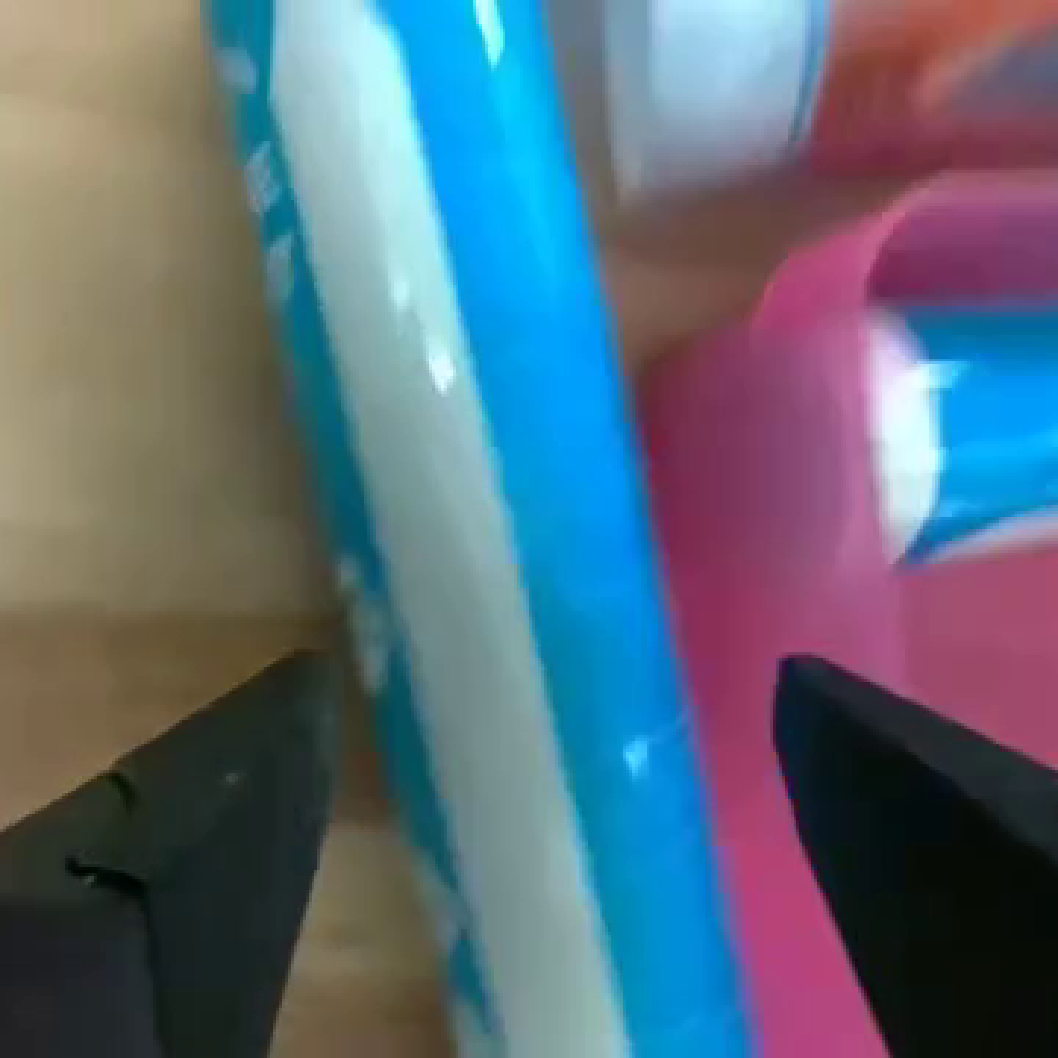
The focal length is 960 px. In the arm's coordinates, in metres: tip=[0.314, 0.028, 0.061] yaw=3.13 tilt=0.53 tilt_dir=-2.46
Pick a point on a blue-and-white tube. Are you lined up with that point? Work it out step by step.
Blue-and-white tube: pixel (483, 556)
Where the gripper would land: (574, 702)
Gap right in the picture ≈ -0.010 m
Gap up in the picture ≈ 0.017 m
Picture right, in the arm's axes = (cos(yaw), sin(yaw)) = (cos(3.13), sin(3.13)) = (-1.000, 0.012)
Picture up, in the arm's axes = (-sin(yaw), cos(yaw)) = (-0.012, -1.000)
Move = gap right × picture right + gap up × picture up = -0.010 × (-1.000, 0.012) + 0.017 × (-0.012, -1.000) = (0.010, -0.017) m
Goal = tip + move = (0.314, 0.028) + (0.010, -0.017) = (0.324, 0.011) m
Length of the move = √(0.010² + (-0.017)²) = 0.01972 m
Lined up (within 0.02 m)? 0.01972 < 0.02, so yes
